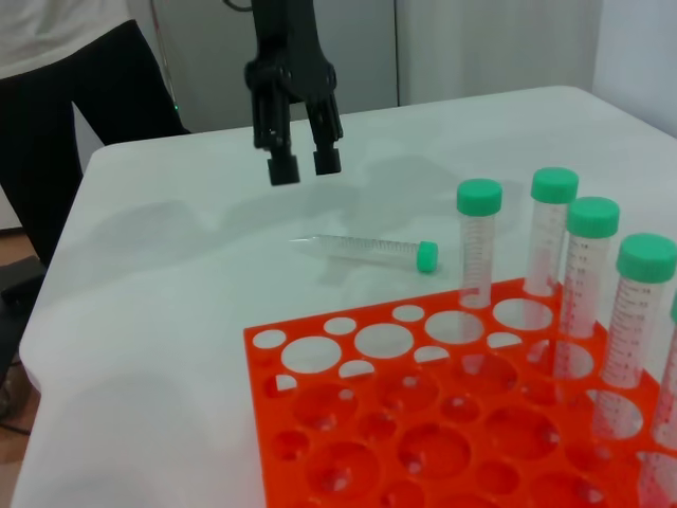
Which is closer to where the photo was taken from, the spot at pixel x=391, y=248 or the spot at pixel x=563, y=402? Use a full sentence.
Of the two, the spot at pixel x=391, y=248 and the spot at pixel x=563, y=402, the one nearest the camera is the spot at pixel x=563, y=402.
What depth does the camera see the spot at pixel x=119, y=294 at? Use a full sentence.
The spot at pixel x=119, y=294 has a depth from the camera of 0.490 m.
I want the one farther from the camera, the spot at pixel x=151, y=291 or the spot at pixel x=181, y=62. Use a full sentence.
Comparing the spot at pixel x=151, y=291 with the spot at pixel x=181, y=62, the object at greater depth is the spot at pixel x=181, y=62.
How long would a straight line from the spot at pixel x=94, y=222 to the spot at pixel x=119, y=294 be? Use a full sentence.
A straight line from the spot at pixel x=94, y=222 to the spot at pixel x=119, y=294 would be 0.133 m long.
At what distance from the camera does the spot at pixel x=638, y=33 appear? Use a full sentence.
From the lens, the spot at pixel x=638, y=33 is about 0.739 m away.
Guess how far the spot at pixel x=94, y=222 is from the lens. Use a full sentence.
The camera is separated from the spot at pixel x=94, y=222 by 0.593 m.
